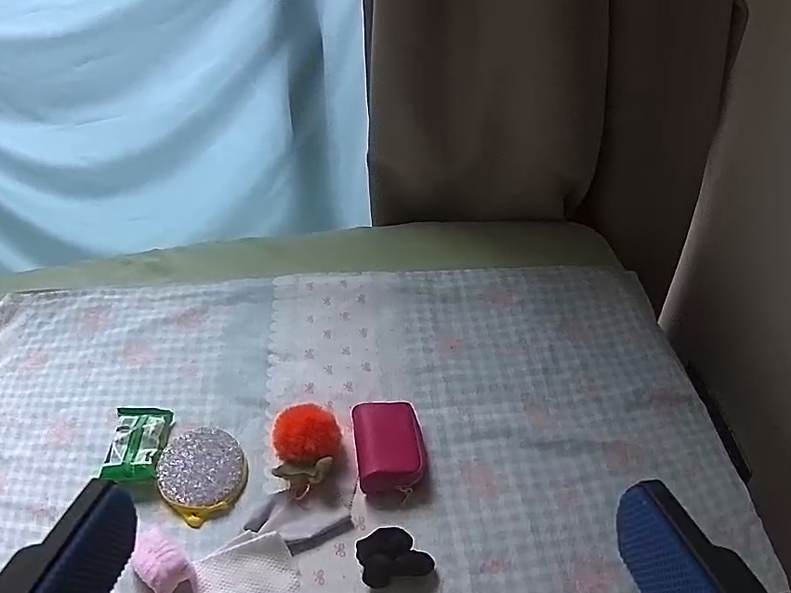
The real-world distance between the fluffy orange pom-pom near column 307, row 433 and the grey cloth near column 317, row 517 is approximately 8.7cm.
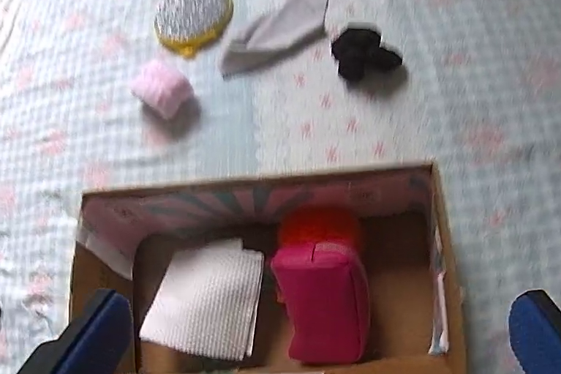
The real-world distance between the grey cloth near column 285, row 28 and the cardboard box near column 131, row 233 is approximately 28.4cm.
